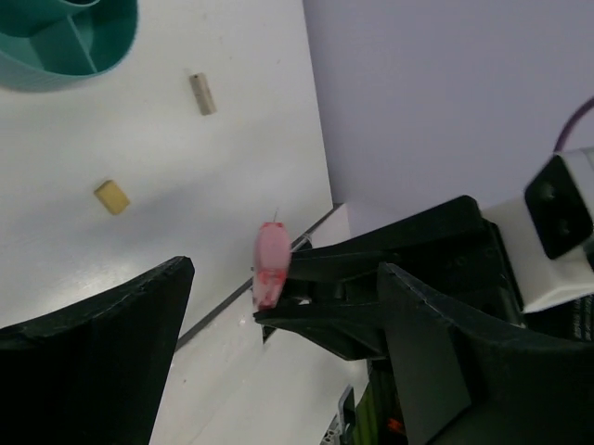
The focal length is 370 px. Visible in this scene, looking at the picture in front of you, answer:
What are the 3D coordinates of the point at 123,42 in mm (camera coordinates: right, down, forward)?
(-153, -162, 318)

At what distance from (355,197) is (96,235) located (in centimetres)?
62.1

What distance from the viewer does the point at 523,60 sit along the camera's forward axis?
62.2cm

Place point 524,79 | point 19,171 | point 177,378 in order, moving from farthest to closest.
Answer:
point 524,79 > point 177,378 > point 19,171

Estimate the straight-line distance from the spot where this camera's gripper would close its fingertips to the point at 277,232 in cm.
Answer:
3.9

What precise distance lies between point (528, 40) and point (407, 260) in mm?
618

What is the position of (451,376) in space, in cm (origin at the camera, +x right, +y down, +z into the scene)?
(3.2, 3.1, 7.5)

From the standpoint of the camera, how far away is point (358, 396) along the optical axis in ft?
3.559

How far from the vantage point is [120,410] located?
0.091 metres

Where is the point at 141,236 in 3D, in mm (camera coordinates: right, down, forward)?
(-188, 13, 438)

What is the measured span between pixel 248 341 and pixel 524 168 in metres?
0.605

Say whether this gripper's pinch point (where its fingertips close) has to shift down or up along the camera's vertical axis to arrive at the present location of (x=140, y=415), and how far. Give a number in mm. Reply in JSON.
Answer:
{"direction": "down", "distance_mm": 37}

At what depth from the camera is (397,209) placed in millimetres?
852

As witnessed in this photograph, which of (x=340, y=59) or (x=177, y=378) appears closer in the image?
(x=177, y=378)

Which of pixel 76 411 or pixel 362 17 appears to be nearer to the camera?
pixel 76 411

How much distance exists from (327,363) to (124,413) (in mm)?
863

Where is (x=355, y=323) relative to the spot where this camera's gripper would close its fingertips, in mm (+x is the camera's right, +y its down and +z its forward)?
(35, 33, 36)

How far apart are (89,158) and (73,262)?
0.362ft

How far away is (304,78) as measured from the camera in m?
0.737

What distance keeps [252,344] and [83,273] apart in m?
0.331

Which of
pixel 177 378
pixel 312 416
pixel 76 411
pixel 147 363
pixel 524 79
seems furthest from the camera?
pixel 312 416

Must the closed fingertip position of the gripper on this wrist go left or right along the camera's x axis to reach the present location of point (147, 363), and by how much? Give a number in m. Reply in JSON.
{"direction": "left", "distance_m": 0.038}

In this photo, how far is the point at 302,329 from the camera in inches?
8.00

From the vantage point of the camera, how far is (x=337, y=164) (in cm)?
87.7

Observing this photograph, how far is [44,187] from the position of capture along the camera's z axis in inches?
13.58

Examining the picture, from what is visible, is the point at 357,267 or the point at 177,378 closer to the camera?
the point at 357,267

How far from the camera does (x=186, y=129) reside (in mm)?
487
